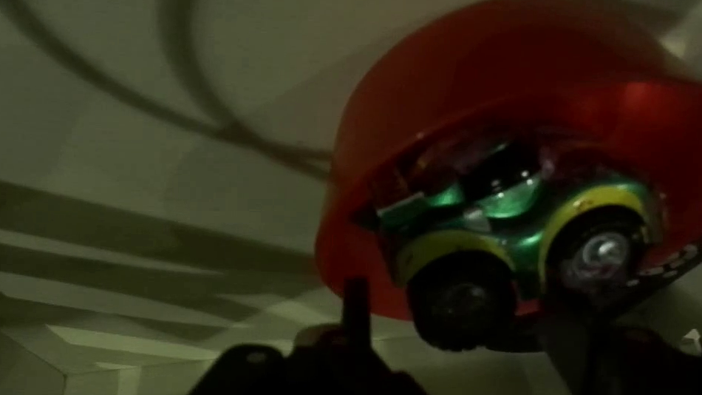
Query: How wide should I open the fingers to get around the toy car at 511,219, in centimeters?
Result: 4.8 centimeters
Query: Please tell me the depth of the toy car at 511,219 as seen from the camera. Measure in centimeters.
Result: 14.6 centimeters
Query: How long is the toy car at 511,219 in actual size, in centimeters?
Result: 6.8 centimeters
